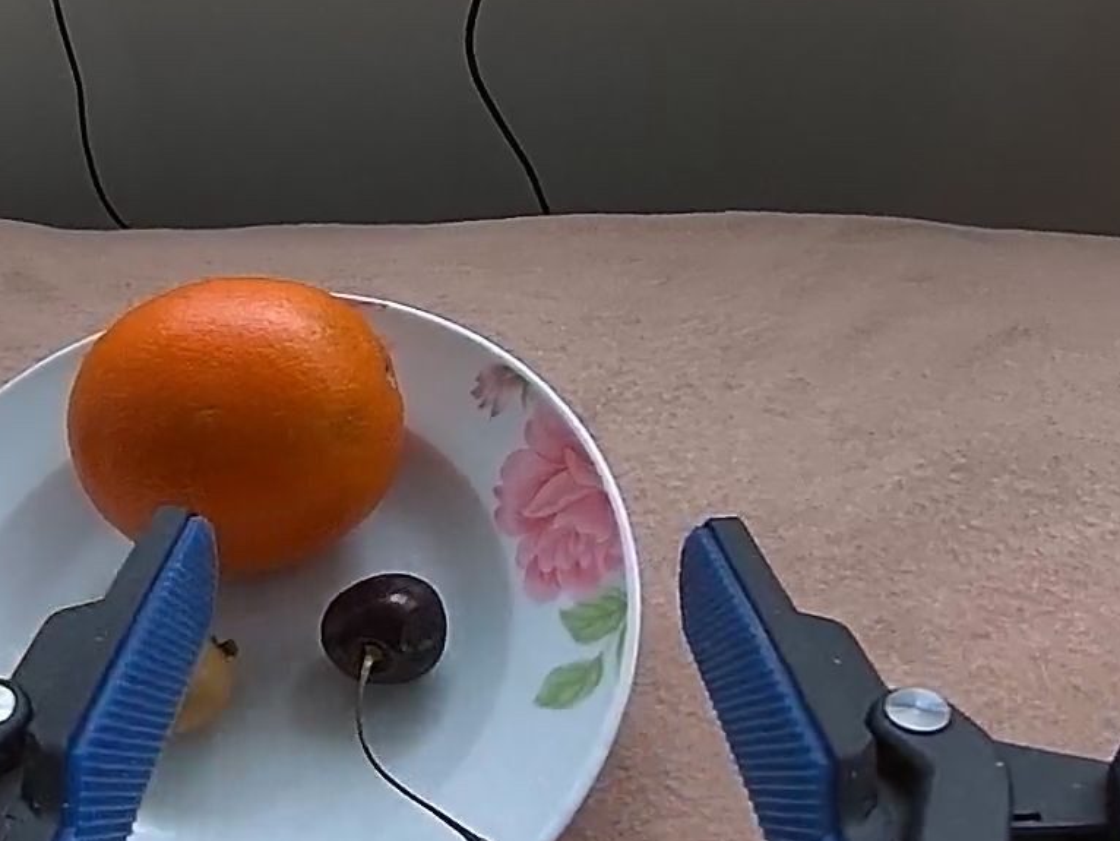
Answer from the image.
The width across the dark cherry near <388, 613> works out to 1 inch.
